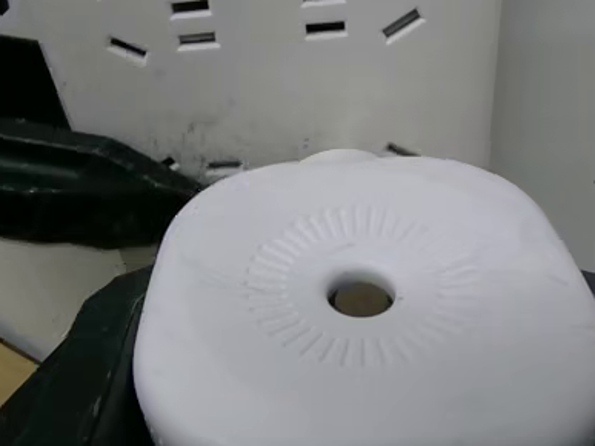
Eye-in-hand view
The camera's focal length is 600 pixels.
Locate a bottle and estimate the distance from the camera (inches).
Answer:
I don't see a bottle.
How far is the mosquito repellent heater seen at (366, 339) from where the picture was taken? Tell me briefly.
Answer:
About 2.7 inches from the camera.
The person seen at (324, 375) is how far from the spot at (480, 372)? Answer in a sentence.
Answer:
This image doesn't seem to have a person in it.
